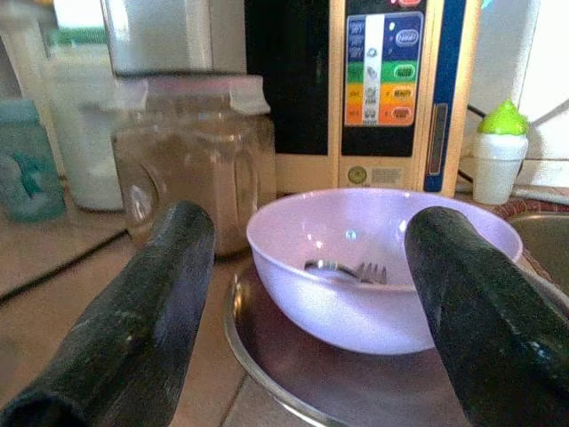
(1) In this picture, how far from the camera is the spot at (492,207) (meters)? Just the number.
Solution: 0.406
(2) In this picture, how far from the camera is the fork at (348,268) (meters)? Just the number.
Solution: 0.249
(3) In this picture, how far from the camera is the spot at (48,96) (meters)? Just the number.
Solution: 0.384
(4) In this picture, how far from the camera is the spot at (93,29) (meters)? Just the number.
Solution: 0.376
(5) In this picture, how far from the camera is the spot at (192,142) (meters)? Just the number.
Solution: 0.265
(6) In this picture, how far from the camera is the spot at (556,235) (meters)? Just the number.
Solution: 0.408
